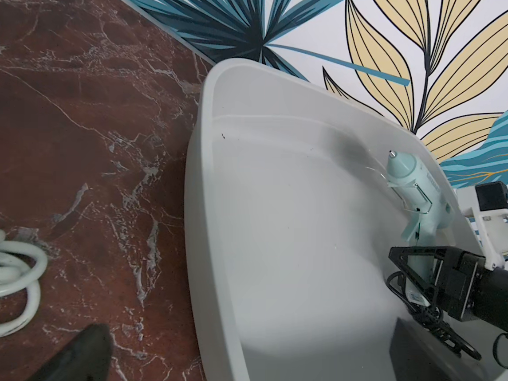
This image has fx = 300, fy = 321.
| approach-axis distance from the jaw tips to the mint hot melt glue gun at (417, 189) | 10.9 in |
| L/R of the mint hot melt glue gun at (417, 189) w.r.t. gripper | right |
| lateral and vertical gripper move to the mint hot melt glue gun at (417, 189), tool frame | right by 8.7 in, down by 4.6 in |
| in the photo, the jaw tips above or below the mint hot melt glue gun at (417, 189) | below |
